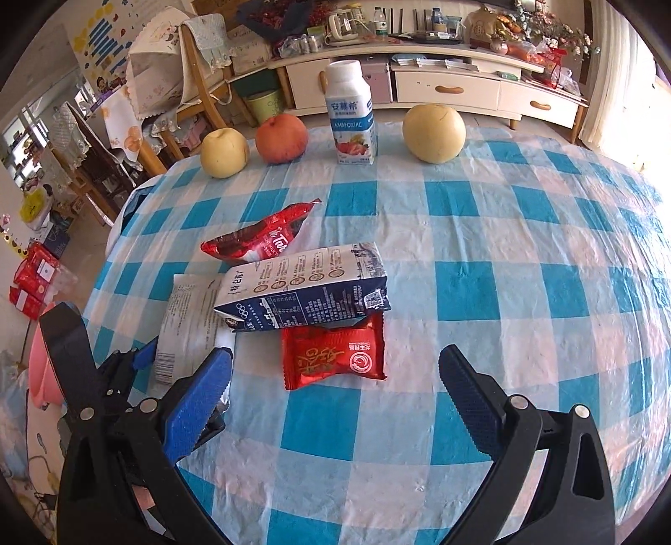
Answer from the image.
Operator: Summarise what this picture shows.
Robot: A two-jawed gripper reaches over a table with a blue and white checked cover, holding round fruit, a white bottle, a carton and several packets, with a cluttered room behind.
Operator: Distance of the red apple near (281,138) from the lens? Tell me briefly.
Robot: Its depth is about 12.2 inches.
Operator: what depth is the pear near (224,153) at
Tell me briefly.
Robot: The pear near (224,153) sits about 12.6 inches away.
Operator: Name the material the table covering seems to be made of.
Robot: Thin, shiny plastic
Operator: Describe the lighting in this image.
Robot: The scene is brightly lit, with strong light coming in on the right side.
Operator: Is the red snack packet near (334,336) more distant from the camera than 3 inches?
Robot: Yes.
